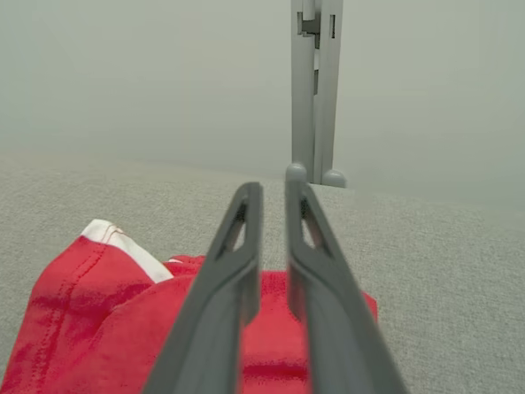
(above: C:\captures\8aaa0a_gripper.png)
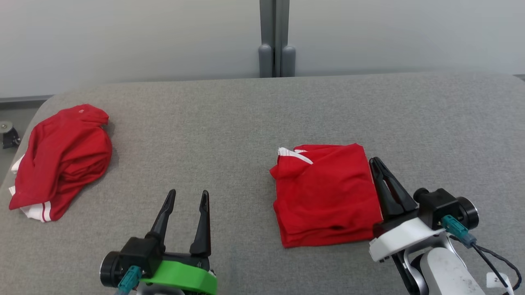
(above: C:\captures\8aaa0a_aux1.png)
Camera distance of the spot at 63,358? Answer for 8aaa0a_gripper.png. 22 cm
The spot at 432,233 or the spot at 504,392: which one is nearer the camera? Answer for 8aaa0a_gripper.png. The spot at 504,392
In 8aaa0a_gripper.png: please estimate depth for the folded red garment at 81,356 22 cm
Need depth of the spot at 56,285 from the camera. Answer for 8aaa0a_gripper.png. 22 cm
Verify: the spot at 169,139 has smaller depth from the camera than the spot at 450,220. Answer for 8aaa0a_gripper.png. No
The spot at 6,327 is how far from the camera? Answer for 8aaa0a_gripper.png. 29 cm
